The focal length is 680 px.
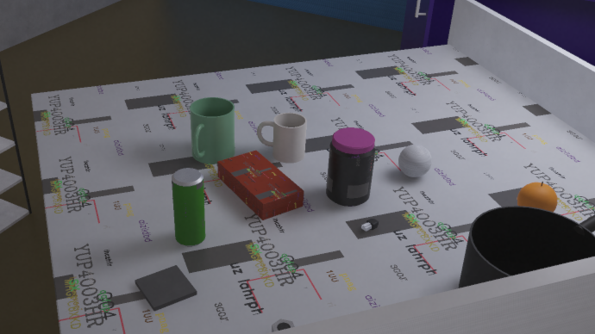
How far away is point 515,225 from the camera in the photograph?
1.142 m

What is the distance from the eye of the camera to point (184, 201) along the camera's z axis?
1.119 metres

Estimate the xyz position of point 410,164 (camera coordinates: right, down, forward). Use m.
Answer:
(0.225, -0.004, 1.362)

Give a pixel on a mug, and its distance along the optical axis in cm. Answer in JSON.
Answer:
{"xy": [212, 130], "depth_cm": 136.6}

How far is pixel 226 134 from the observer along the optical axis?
4.545 feet

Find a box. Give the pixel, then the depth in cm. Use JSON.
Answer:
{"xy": [260, 184], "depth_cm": 128.3}

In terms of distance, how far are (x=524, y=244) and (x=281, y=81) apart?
2.702 ft

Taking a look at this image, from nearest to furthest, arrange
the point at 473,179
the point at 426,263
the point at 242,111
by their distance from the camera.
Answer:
the point at 426,263
the point at 473,179
the point at 242,111

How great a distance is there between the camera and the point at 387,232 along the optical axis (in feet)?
4.058

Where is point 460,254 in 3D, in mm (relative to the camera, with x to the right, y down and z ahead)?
(283, 153, 1194)

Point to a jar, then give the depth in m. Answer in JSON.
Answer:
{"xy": [350, 166], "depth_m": 1.248}

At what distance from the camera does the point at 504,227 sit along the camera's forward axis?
44.97 inches

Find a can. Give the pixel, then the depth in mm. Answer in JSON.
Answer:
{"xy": [189, 207], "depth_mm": 1125}

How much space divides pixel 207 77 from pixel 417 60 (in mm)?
595

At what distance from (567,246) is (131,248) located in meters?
0.725

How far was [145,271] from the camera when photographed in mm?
1112

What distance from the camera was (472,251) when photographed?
1.035 metres

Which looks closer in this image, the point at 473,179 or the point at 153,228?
the point at 153,228

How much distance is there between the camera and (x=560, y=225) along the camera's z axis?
3.658ft

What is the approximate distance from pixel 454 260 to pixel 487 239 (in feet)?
0.233
